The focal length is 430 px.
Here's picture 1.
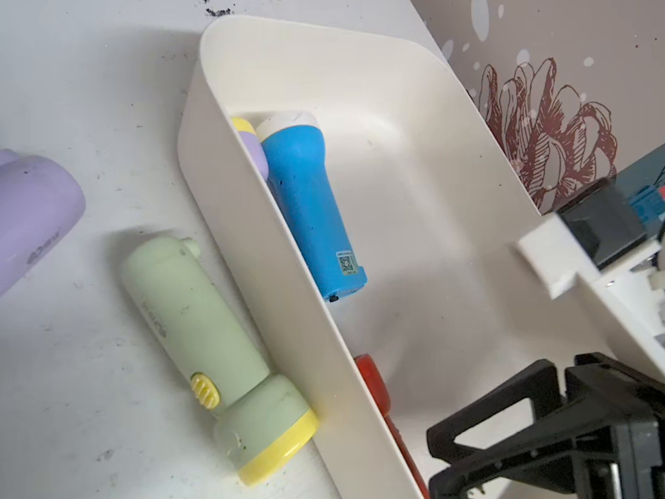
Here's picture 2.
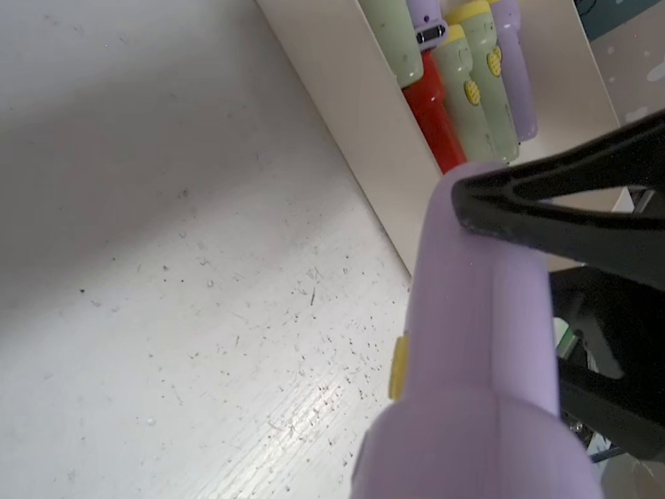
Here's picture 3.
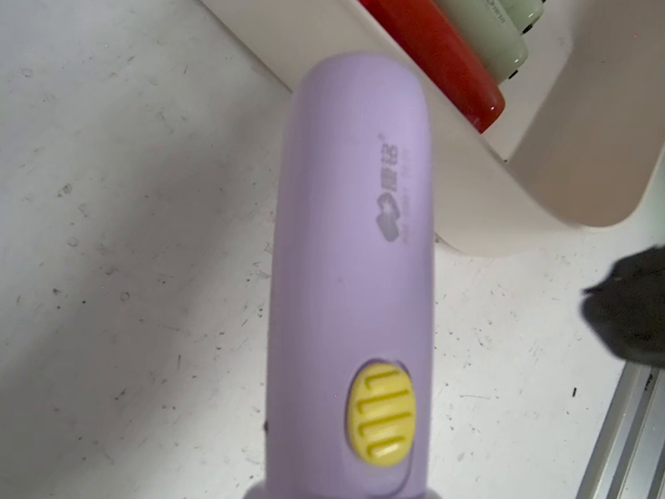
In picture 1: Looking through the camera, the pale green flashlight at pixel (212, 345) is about 20.4 centimetres away.
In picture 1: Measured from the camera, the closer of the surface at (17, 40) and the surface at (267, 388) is the surface at (267, 388).
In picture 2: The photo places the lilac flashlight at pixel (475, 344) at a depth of 9.0 centimetres.
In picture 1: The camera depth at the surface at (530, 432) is 16.9 centimetres.
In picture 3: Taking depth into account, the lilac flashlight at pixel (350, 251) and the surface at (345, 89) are 3.4 centimetres apart.
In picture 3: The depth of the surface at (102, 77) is 20.6 centimetres.
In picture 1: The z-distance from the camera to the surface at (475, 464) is 17.3 centimetres.
